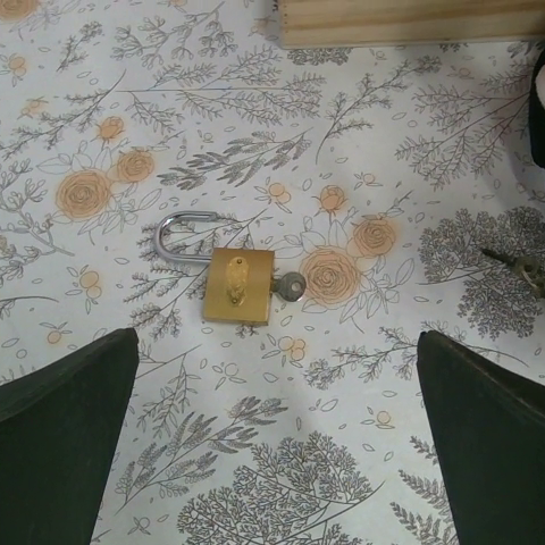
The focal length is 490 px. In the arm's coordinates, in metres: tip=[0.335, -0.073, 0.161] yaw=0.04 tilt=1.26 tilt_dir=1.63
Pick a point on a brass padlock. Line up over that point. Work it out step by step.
Brass padlock: pixel (241, 283)
Spot straight below the gripper: (294, 404)
Error right in the picture ≈ -0.031 m
Error up in the picture ≈ 0.069 m
Picture right, in the arm's axes = (cos(yaw), sin(yaw)) = (cos(0.04), sin(0.04)) = (0.999, 0.040)
Picture up, in the arm's axes = (-sin(yaw), cos(yaw)) = (-0.040, 0.999)
Move = error right × picture right + error up × picture up = -0.031 × (0.999, 0.040) + 0.069 × (-0.040, 0.999) = (-0.034, 0.068) m
New position = tip + move = (0.335, -0.073) + (-0.034, 0.068) = (0.301, -0.005) m
Distance to move = √((-0.034)² + 0.068²) = 0.076 m
Lined up already (within 0.02 m)? 0.076 ≥ 0.02, so no
